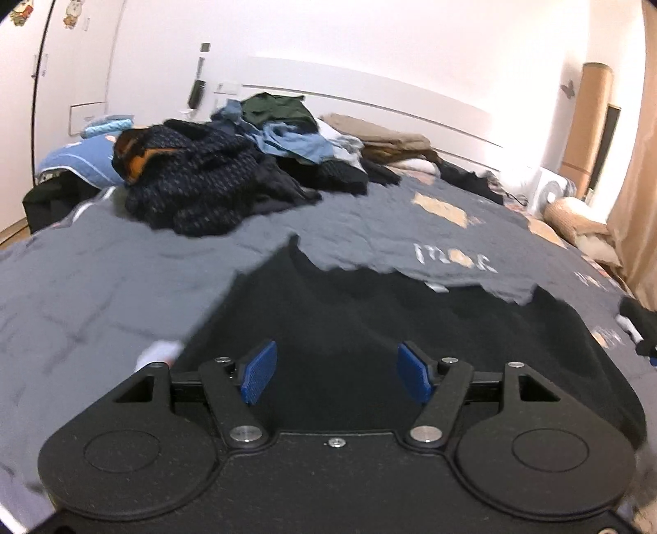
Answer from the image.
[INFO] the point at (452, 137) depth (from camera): 172.2 cm
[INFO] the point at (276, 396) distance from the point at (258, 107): 98.7 cm
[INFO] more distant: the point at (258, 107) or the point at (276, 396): The point at (258, 107)
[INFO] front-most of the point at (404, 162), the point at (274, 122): The point at (274, 122)
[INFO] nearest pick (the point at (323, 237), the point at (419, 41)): The point at (323, 237)
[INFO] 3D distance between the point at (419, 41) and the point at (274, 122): 135.8 cm
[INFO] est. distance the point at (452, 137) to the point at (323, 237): 160.0 cm
